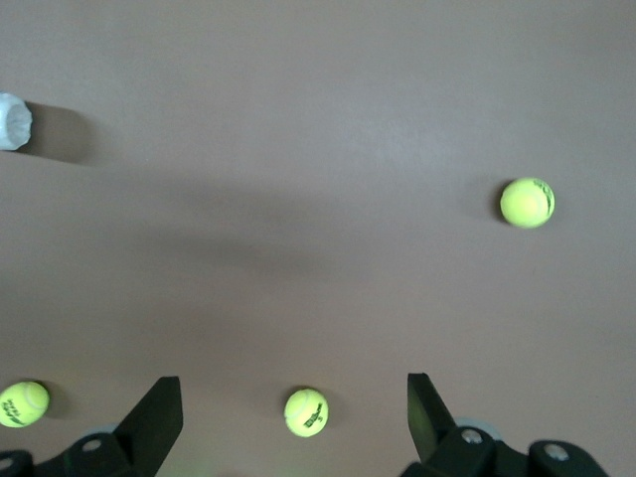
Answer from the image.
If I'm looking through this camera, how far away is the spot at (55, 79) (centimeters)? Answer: 54.8 cm
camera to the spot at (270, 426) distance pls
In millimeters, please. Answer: 651 mm
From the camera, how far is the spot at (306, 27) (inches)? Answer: 20.6 in
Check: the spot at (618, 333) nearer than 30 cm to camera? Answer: no
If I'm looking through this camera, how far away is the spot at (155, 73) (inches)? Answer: 21.4 in
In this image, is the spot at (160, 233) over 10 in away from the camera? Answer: yes
